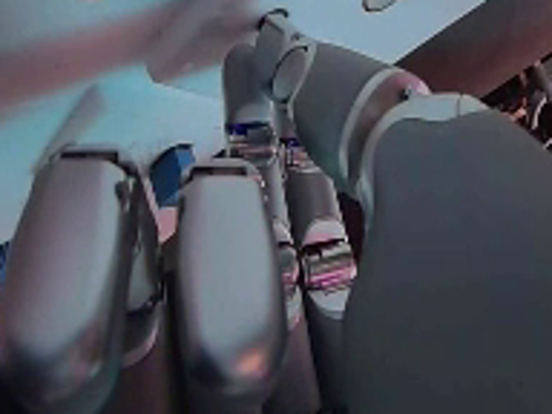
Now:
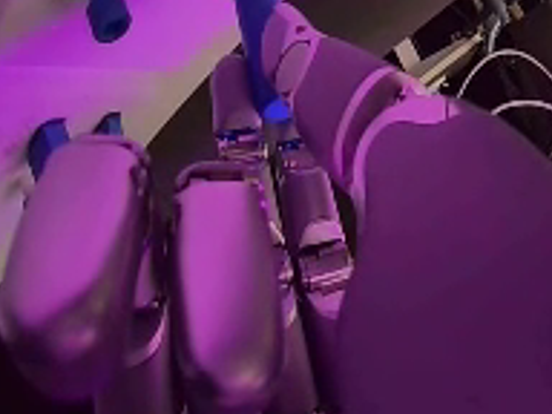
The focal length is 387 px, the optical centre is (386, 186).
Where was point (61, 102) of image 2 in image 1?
[196, 129]
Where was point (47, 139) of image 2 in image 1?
[176, 160]
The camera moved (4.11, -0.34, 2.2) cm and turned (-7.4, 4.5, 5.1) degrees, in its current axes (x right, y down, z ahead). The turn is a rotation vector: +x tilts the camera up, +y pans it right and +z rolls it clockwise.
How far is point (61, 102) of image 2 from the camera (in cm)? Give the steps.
In image 1: (196, 129)
Lens distortion: too large to triangulate
Depth by eye ~ 13.7 cm
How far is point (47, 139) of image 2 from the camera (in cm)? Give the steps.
In image 1: (176, 160)
Lens distortion: too large to triangulate
Depth by eye ~ 13.5 cm
